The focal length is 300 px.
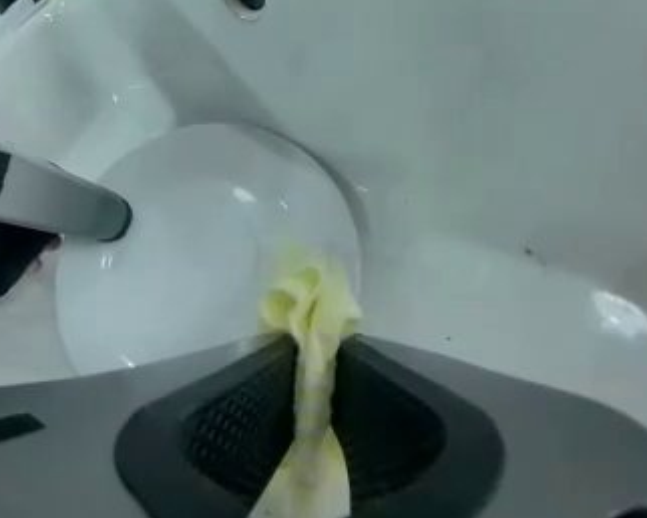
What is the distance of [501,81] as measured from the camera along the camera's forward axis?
0.07 metres

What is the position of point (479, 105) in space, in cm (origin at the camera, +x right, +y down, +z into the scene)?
(4.8, -4.4, 7.7)

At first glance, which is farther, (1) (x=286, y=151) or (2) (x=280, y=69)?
(1) (x=286, y=151)

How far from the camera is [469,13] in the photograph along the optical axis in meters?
0.06

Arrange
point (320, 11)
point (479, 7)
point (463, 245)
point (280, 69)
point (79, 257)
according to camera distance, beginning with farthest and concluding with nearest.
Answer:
point (79, 257) → point (463, 245) → point (280, 69) → point (320, 11) → point (479, 7)

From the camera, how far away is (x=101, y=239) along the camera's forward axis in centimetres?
14.8

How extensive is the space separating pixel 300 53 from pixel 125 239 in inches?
5.33

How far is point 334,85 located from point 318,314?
0.271 ft

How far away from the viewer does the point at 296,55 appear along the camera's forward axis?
3.71 inches

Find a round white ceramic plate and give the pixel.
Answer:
(197, 233)

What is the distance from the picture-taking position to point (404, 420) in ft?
0.25

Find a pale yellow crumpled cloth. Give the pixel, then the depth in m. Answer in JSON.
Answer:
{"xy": [308, 312], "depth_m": 0.107}

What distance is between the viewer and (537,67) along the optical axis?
60 millimetres

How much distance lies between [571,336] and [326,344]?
0.10 m

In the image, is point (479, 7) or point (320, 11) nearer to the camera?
point (479, 7)

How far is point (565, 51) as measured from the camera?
54 millimetres

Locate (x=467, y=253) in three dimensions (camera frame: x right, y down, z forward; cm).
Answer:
(6.3, 0.0, 12.8)

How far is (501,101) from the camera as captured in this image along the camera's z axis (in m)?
0.07
